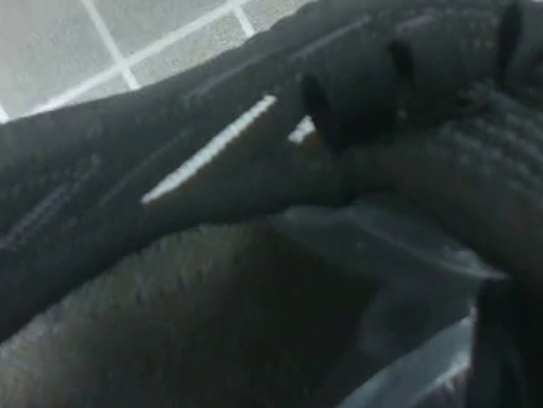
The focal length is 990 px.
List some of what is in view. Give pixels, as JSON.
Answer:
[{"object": "shoe", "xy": [155, 169]}]

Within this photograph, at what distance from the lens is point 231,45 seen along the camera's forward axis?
30.4cm

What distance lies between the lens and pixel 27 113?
0.966ft

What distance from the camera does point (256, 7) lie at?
30.5cm

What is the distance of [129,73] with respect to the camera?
30.0 cm

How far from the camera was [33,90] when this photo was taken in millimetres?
295

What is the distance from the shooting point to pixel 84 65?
0.297m
